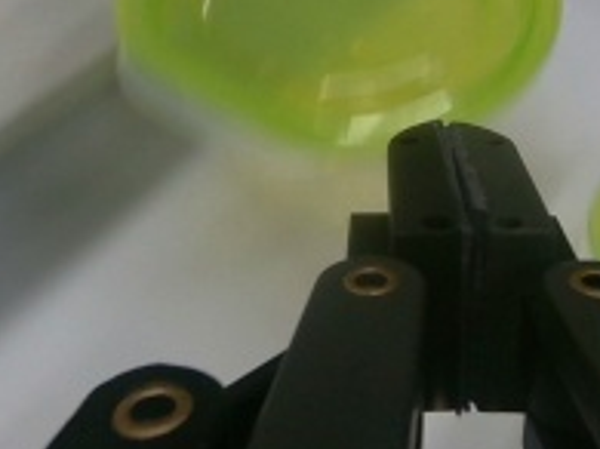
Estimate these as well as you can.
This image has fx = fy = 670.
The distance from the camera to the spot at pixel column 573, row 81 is 9in.
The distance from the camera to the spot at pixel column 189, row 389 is 3in.
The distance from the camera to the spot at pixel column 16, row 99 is 8in.
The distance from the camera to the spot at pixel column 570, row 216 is 8in.
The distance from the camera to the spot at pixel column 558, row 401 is 3in.
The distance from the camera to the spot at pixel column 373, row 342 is 3in.
